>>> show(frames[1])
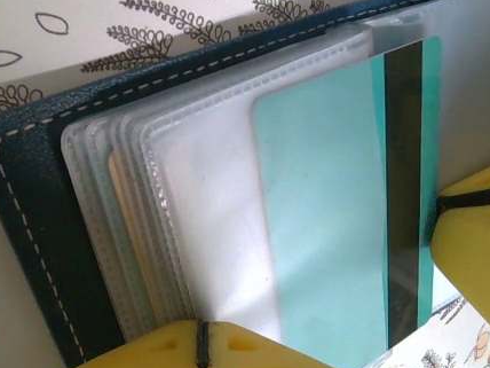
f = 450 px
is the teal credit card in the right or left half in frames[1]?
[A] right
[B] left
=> [A]
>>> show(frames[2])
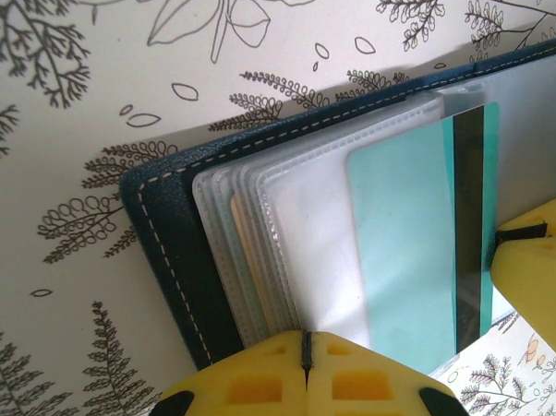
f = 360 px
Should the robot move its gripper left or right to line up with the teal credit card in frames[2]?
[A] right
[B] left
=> [A]
